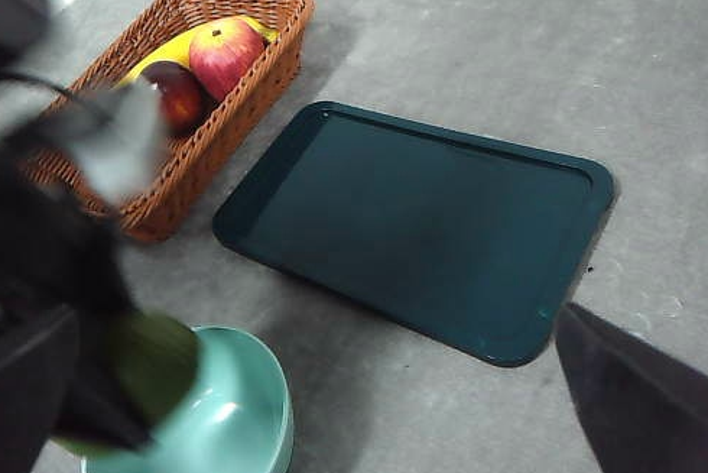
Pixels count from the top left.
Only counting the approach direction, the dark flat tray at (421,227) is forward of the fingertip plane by 12.3 in.
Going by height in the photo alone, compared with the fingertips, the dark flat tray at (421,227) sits higher.
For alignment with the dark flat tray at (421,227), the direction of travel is right.
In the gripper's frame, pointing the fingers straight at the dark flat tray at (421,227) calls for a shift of 2.9 in to the right and 5.3 in down.
